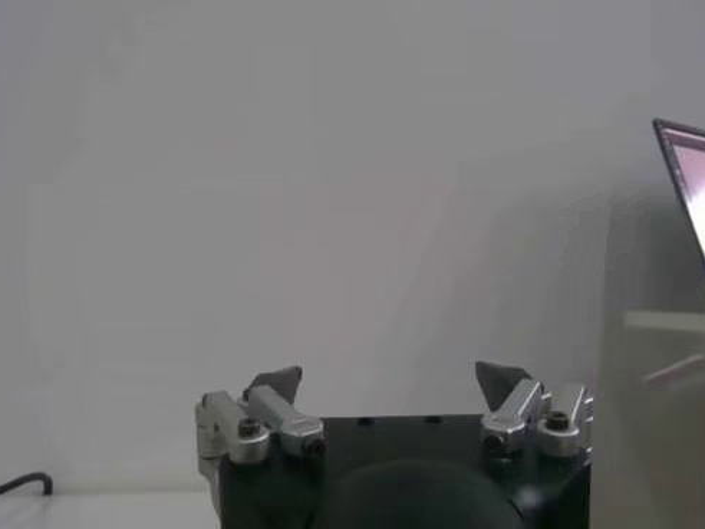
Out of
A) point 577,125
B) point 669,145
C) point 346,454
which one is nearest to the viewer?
point 346,454

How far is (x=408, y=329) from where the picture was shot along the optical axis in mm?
569

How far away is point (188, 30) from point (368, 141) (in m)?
0.23

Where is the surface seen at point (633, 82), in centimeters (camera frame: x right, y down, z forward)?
(40.9, -26.3, 66.5)

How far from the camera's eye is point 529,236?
614mm

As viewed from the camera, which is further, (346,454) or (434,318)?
(434,318)

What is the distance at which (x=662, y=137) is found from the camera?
1.879 ft

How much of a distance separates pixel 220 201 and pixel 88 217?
0.13m

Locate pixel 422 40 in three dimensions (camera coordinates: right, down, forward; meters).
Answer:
(0.089, -0.279, 0.591)

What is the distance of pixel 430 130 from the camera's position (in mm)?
589

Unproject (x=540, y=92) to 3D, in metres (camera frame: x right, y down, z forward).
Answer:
(0.255, -0.232, 0.629)

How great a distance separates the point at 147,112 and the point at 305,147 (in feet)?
0.56

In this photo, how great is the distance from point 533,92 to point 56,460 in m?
0.70

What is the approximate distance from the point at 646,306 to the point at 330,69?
53.5cm

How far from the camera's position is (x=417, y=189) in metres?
0.58

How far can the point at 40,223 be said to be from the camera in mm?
488

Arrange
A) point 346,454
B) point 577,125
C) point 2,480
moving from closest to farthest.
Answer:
point 346,454 < point 2,480 < point 577,125

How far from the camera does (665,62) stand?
0.68 meters

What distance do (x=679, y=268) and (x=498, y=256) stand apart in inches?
11.72

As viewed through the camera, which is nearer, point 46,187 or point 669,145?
point 46,187

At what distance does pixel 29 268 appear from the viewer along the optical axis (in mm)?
485

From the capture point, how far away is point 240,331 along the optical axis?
525 mm

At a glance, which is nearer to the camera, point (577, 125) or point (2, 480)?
point (2, 480)
